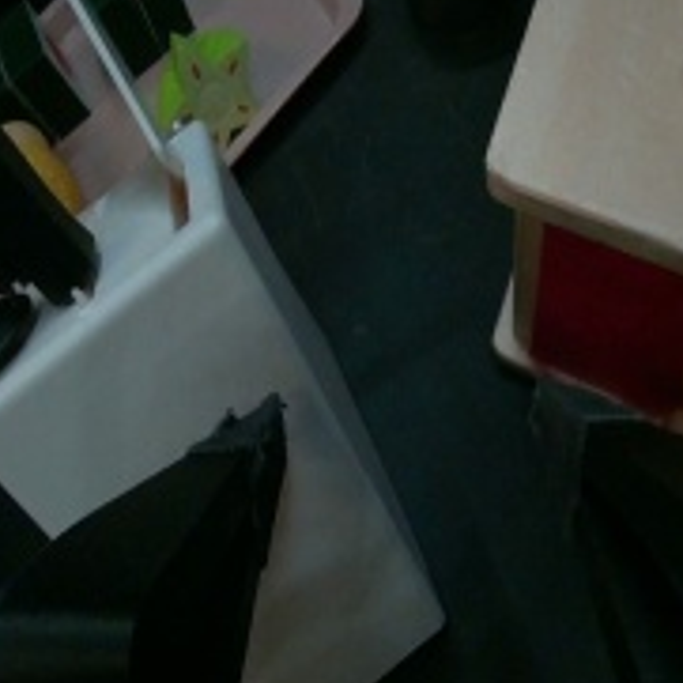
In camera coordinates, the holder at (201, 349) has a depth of 0.144 m.
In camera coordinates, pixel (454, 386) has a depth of 0.255 m.
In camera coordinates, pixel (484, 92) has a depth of 0.295 m.
